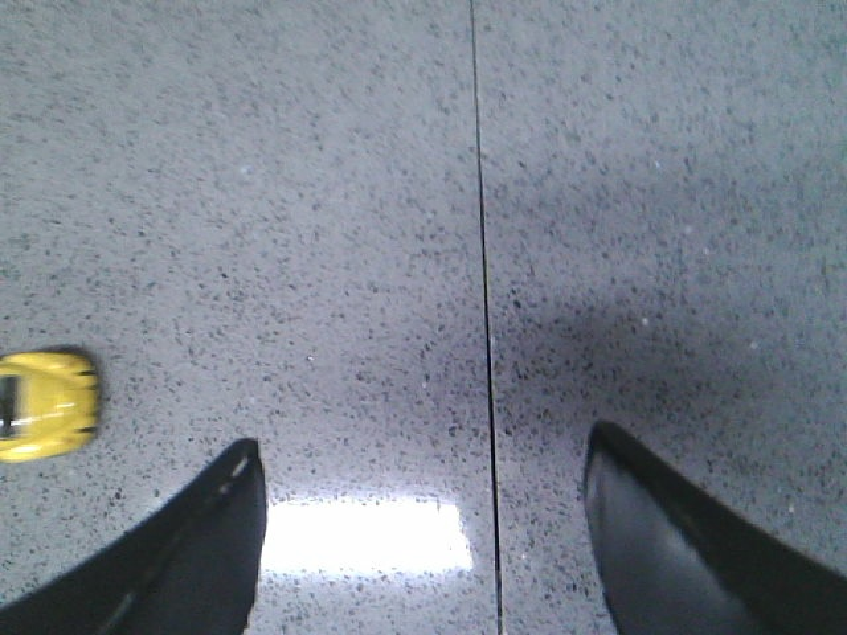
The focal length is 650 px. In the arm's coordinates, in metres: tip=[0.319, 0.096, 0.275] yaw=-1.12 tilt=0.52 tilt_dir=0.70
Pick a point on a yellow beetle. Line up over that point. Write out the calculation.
Yellow beetle: pixel (48, 386)
Going straight down, the gripper lands at: (487, 431)
Offset right in the picture ≈ -0.185 m
Offset up in the picture ≈ 0.023 m
Picture right, in the arm's axes = (cos(yaw), sin(yaw)) = (cos(-1.12), sin(-1.12)) = (0.436, -0.900)
Picture up, in the arm's axes = (-sin(yaw), cos(yaw)) = (0.900, 0.436)
Move = offset right * picture right + offset up * picture up = -0.185 * (0.436, -0.900) + 0.023 * (0.900, 0.436) = (-0.060, 0.177) m
Goal = tip + move = (0.319, 0.096) + (-0.060, 0.177) = (0.259, 0.273) m
Distance to move = sqrt((-0.060)^2 + 0.177^2) = 0.187 m
Lined up to begin with (within 0.02 m)? 0.187 >= 0.02, so no
